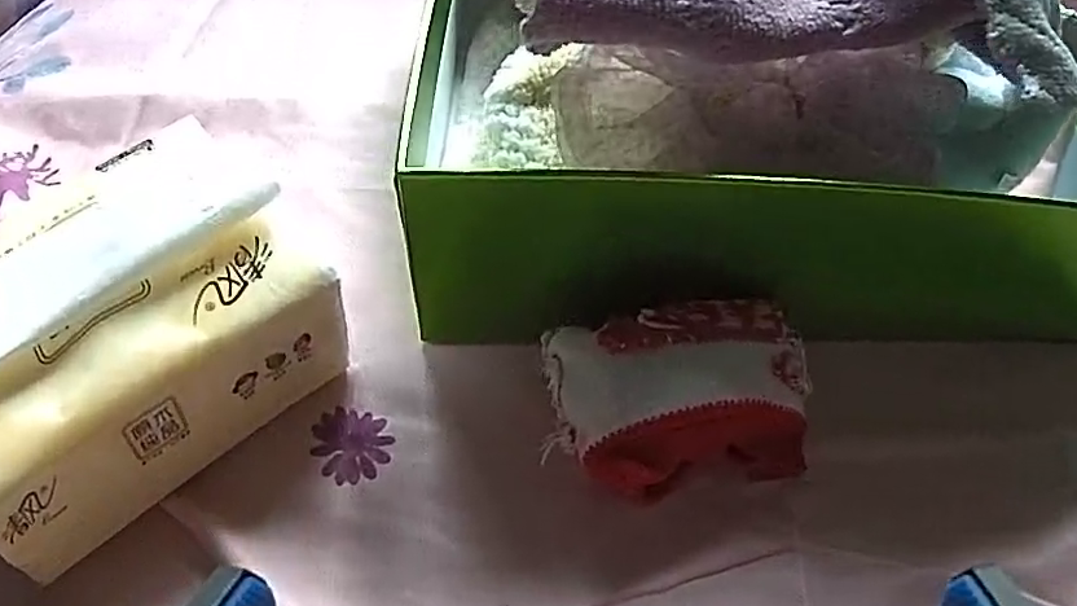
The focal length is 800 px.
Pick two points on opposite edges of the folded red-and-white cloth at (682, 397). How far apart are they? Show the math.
Actual span ≈ 7.2 cm
Edge pixels: (557, 418), (808, 377)
Span in the image = sqrt((808 - 557)^2 + (418 - 377)^2) = 254 px
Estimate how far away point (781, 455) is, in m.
0.22
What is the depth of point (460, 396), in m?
0.23
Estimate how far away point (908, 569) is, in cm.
21.2
